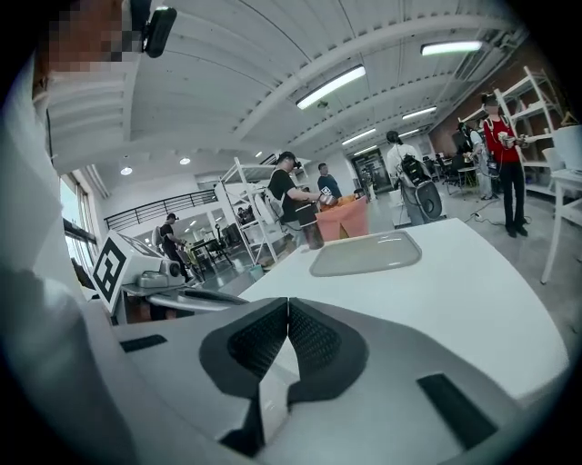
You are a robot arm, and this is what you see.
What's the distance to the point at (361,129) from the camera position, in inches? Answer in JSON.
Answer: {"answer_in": 156.9}
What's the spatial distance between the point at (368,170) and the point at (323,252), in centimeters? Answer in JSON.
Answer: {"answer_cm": 561.1}
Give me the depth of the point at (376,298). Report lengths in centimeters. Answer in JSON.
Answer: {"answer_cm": 26.2}
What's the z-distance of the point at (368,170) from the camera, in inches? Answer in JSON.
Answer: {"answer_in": 185.6}
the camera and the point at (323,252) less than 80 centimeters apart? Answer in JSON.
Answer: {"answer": true}
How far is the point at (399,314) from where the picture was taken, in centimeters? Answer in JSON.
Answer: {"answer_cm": 19.4}
